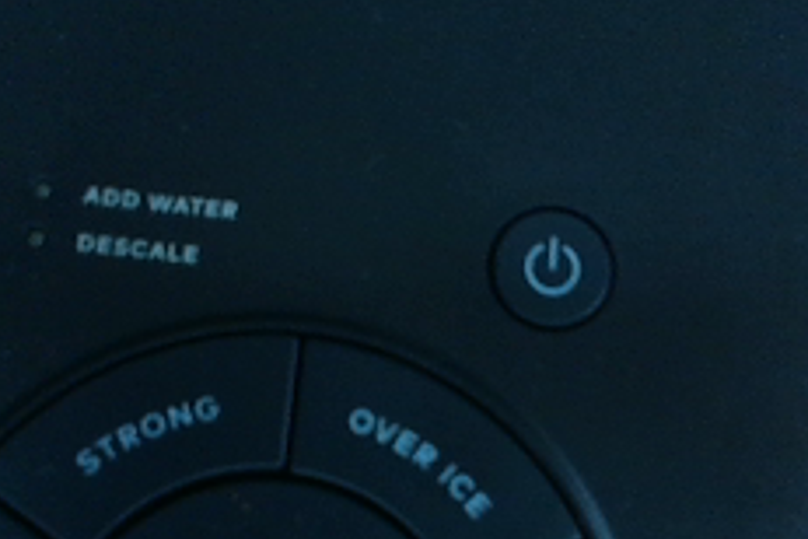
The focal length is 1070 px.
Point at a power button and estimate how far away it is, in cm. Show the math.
Pixel: (550, 260)
Edge pixels: (494, 269), (610, 269)
Span in pixels = 610 − 494 = 116 px
Physical span ≈ 1.1 cm
Depth = focal length × physical span / span in pixels = 1070 × 1.1 / 116 = 10.1 cm
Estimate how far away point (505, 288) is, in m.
0.104
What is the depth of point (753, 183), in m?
0.107
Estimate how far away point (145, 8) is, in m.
0.108
